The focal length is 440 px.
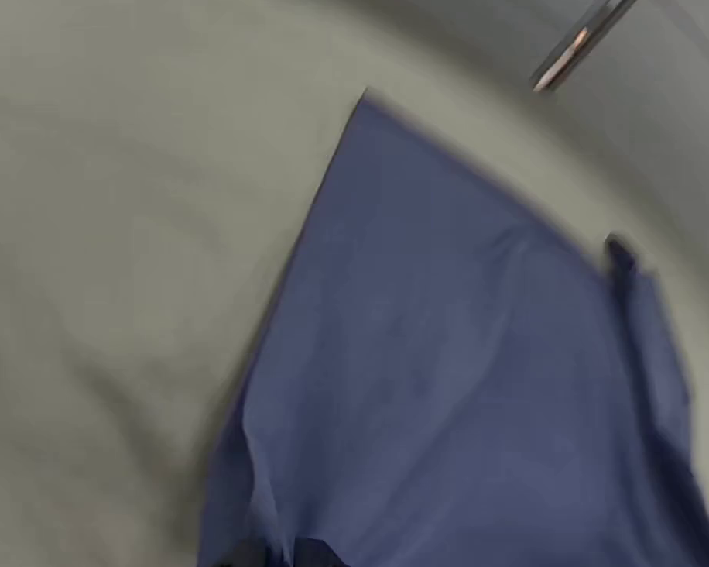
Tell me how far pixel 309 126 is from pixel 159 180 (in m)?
0.15

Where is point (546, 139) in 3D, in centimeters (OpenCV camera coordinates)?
(31.6, -24.1, 66.5)

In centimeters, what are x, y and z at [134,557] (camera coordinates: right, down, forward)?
(-10.4, 13.1, 16.5)

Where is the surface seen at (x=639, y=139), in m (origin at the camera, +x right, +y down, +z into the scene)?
(0.965, -0.510, 1.266)

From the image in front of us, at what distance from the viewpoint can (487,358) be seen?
12.46 inches

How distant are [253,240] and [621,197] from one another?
737mm

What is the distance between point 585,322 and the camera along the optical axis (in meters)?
0.42

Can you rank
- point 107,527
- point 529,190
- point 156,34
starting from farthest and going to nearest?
1. point 529,190
2. point 156,34
3. point 107,527

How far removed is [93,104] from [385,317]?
274 mm

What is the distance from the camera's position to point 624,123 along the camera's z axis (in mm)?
1246

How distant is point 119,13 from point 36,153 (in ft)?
0.75

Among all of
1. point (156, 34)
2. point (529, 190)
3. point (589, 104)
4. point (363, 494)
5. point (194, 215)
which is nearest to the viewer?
point (363, 494)

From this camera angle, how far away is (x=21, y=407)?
17.3 centimetres

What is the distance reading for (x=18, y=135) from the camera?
0.25 metres

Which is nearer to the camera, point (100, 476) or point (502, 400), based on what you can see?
point (100, 476)

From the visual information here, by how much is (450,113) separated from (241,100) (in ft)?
0.91

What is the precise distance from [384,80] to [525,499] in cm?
45.3

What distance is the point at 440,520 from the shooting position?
0.23 metres

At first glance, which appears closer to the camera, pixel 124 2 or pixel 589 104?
pixel 124 2

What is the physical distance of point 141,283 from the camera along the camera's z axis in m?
0.24

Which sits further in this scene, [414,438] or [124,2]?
[124,2]

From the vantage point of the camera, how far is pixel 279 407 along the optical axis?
22.3cm

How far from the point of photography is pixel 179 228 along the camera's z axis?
26.7cm
